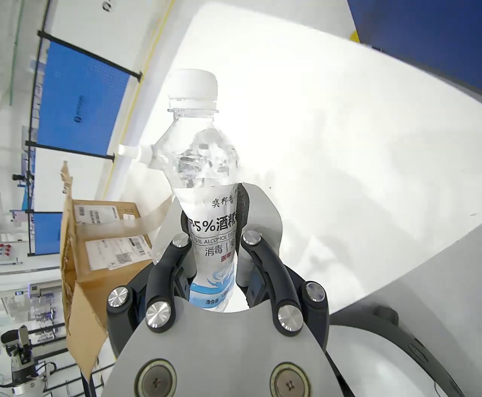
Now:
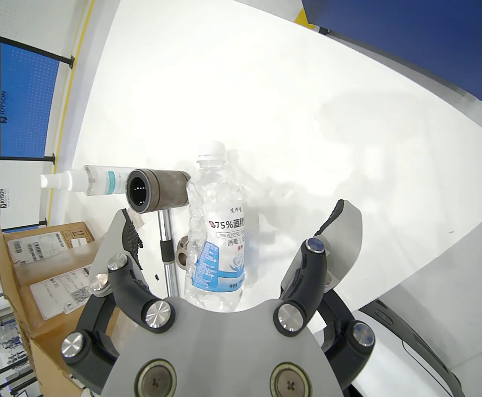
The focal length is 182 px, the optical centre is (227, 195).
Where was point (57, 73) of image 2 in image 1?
[126, 85]
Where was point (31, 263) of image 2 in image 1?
[90, 225]
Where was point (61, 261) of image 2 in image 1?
[113, 229]
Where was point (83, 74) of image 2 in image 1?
[148, 88]
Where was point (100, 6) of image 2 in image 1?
[168, 29]
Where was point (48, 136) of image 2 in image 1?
[112, 137]
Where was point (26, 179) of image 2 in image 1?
[89, 171]
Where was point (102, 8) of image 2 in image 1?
[169, 31]
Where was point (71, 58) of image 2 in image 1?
[140, 73]
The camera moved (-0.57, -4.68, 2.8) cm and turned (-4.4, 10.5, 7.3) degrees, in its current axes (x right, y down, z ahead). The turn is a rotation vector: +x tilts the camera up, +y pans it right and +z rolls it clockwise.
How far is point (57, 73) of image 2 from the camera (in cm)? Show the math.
Match in image 1: (126, 85)
Lens distortion: too large to triangulate
Depth by eye: about 201.1 cm
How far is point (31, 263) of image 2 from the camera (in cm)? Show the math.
Match in image 1: (90, 225)
Lens distortion: too large to triangulate
Depth by eye: about 33.1 cm
